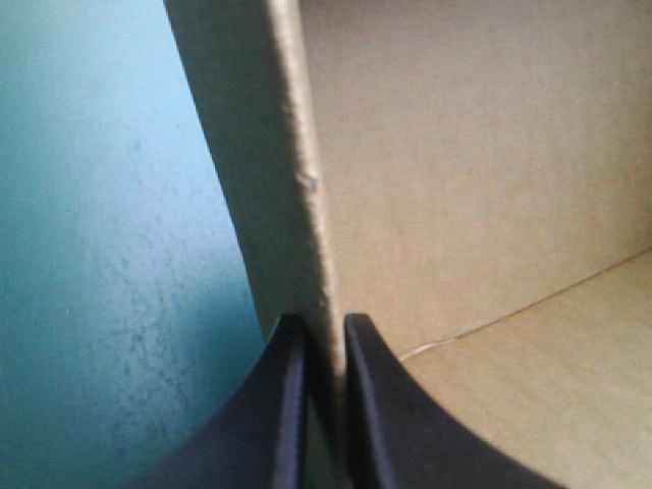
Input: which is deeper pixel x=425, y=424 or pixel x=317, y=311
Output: Pixel x=317, y=311.
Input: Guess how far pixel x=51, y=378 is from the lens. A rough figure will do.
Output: 11 inches.
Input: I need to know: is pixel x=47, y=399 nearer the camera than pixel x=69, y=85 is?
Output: Yes.
